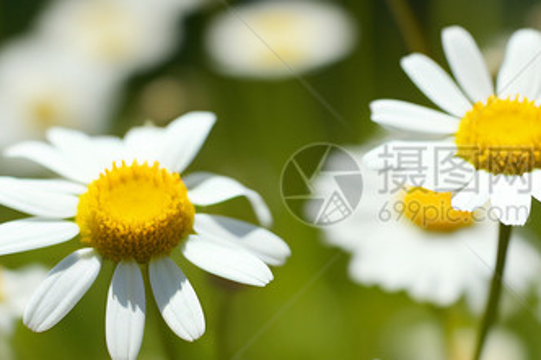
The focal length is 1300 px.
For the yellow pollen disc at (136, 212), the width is 1.4 centimeters.
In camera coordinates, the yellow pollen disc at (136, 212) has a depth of 16.1 centimeters.
